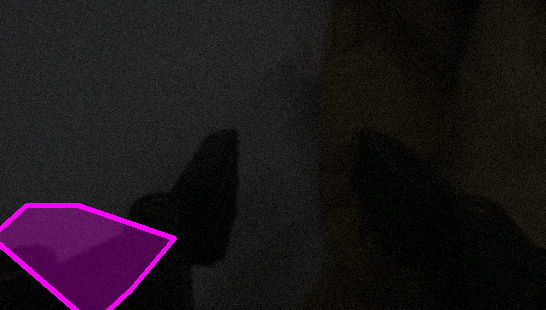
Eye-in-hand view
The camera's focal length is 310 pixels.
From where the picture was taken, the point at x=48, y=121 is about 129 mm away.
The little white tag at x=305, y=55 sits 146 mm from the camera.
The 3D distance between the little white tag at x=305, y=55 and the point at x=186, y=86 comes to 58 mm.
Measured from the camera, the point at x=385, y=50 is 136 mm away.
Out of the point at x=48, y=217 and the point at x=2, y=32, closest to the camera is the point at x=48, y=217.
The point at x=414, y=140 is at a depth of 115 mm.
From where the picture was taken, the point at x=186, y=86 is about 139 mm away.
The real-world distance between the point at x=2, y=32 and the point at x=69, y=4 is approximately 33 mm.
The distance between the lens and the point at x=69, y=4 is 154 mm.
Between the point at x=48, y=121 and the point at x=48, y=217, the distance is 42 mm.
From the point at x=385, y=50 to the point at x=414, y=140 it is 47 mm.
